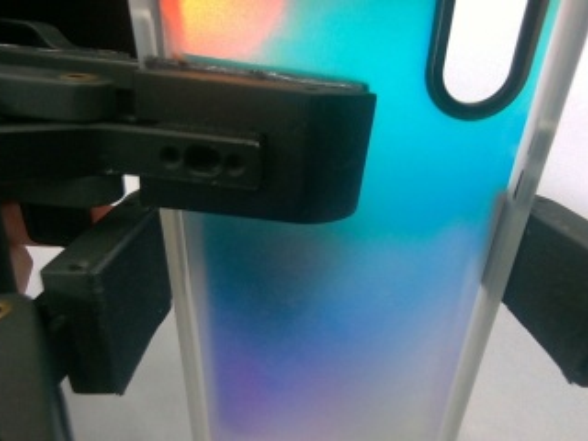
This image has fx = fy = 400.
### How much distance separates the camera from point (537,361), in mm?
159 millimetres

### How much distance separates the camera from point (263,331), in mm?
87 millimetres

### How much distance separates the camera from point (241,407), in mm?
97 millimetres

